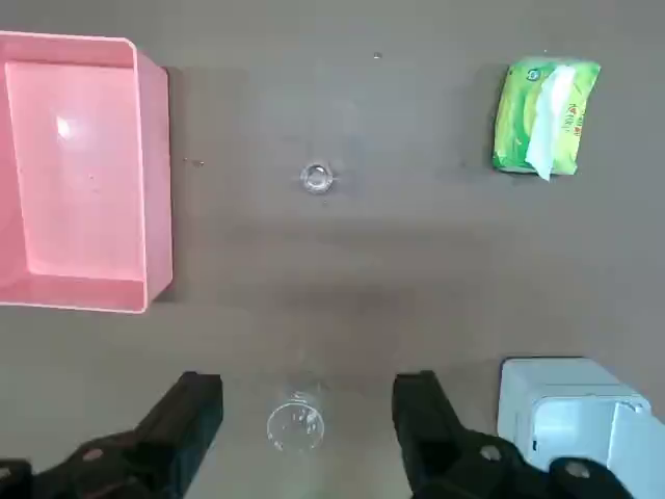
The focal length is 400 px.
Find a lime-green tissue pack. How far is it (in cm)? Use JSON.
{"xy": [546, 93], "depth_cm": 47.3}
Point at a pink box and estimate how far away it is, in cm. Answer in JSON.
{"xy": [86, 165], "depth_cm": 56.6}
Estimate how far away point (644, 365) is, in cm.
61.5
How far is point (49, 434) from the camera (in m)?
0.666
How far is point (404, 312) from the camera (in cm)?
60.5
